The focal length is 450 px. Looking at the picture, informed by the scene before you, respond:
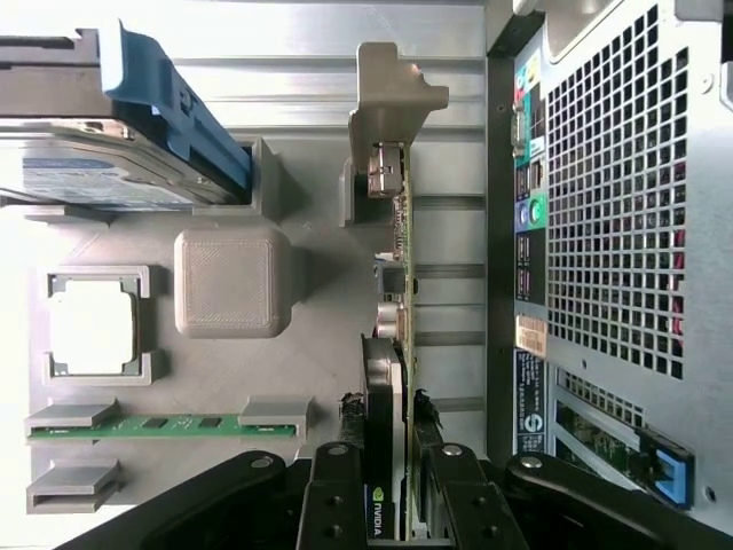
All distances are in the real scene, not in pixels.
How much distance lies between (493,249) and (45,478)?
272 millimetres

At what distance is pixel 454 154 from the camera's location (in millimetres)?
263

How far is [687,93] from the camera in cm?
12.2

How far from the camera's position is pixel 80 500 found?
23.3 centimetres

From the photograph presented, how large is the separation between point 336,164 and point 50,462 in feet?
0.770

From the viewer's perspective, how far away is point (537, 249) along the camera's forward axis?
0.219 metres

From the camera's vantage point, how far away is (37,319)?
252mm

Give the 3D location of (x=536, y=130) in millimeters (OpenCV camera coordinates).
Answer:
(83, -73, 219)

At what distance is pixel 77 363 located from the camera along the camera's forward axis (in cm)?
23.7

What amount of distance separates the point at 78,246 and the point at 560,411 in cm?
28.0

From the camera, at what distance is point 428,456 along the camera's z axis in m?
0.108

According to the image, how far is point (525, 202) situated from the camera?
234 mm

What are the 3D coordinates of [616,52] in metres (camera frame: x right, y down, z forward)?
(0.087, -0.079, 0.154)

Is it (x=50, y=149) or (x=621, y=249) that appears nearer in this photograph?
(x=50, y=149)

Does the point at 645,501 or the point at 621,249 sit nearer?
the point at 645,501

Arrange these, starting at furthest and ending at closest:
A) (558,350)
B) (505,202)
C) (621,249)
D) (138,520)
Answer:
1. (505,202)
2. (558,350)
3. (621,249)
4. (138,520)

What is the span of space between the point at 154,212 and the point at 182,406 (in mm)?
111

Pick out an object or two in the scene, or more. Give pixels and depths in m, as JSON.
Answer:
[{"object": "gpu", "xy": [388, 379], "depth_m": 0.139}, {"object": "grey tray", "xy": [310, 159], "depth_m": 0.257}, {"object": "hard drive", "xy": [93, 178], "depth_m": 0.160}, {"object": "memory stick", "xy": [162, 425], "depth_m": 0.239}, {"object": "open computer case", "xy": [619, 194], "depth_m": 0.158}]
